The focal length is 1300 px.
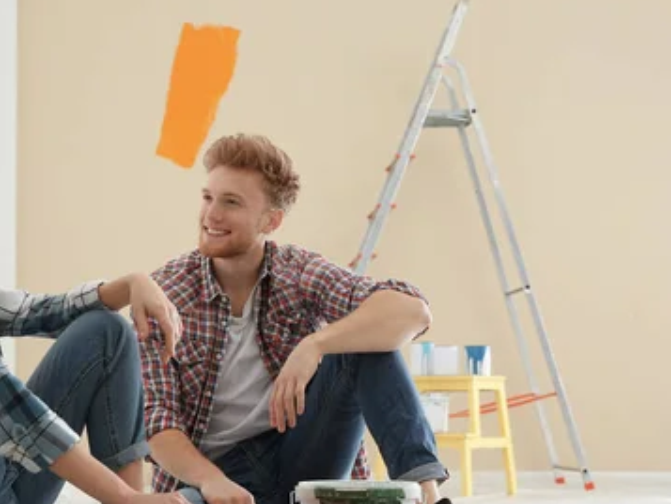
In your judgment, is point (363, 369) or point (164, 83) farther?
point (164, 83)

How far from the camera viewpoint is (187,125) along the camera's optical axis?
16.7ft

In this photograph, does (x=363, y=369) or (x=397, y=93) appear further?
(x=397, y=93)

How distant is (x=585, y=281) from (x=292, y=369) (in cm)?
330

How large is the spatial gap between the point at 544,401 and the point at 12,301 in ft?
11.0

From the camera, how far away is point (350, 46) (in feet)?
17.0

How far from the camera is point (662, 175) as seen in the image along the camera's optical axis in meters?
5.30

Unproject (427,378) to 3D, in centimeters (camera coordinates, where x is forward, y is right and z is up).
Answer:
(446, 31, -43)

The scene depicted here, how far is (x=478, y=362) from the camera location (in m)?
4.70

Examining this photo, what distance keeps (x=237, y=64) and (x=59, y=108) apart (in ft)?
2.37

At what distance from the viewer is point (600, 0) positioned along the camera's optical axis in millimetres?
5335

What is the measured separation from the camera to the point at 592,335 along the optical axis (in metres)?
5.19

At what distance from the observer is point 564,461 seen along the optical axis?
510 centimetres

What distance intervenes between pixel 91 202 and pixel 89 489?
335 cm

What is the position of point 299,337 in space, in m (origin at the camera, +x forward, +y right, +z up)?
(2.33, -0.06, -0.15)

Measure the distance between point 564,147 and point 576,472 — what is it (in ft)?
4.21

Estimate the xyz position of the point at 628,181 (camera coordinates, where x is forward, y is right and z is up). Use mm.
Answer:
(5276, 1172, 282)

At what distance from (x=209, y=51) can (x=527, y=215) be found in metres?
1.42

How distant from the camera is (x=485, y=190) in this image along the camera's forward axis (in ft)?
17.2

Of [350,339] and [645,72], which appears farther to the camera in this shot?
[645,72]

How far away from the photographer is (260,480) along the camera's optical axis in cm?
229
